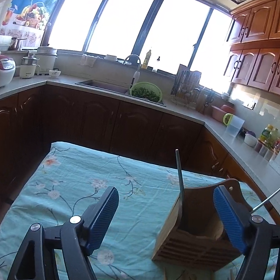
Question: Find the depth of pixel x=187, y=37. Answer in a sentence.
Answer: The estimated depth of pixel x=187, y=37 from the camera is 152.1 cm.

Question: Depth to pixel x=130, y=171, please. Tell me briefly.
Answer: Along the camera's viewing axis, pixel x=130, y=171 is 44.7 cm out.

Question: Does the gap between the lens and the holder at x=196, y=236 exceed 7 cm? Return a boolean.
Answer: True

Question: How far back is pixel x=66, y=80 relative to pixel x=261, y=215, as seen by the camera? Answer in a sentence.
Answer: Measured from the camera, pixel x=66, y=80 sits behind pixel x=261, y=215 by 86.5 cm.

Question: distance camera pixel x=97, y=95
Tell me briefly.
Answer: The z-distance from the camera to pixel x=97, y=95 is 114.2 cm.

